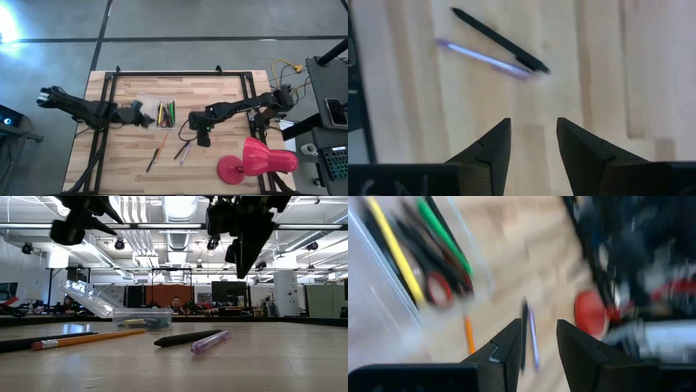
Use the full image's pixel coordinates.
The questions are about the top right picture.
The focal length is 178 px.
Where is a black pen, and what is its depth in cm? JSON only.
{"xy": [500, 40], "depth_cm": 21.0}
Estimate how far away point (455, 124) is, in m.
0.248
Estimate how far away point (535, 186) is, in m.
0.229
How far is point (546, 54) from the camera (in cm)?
20.4
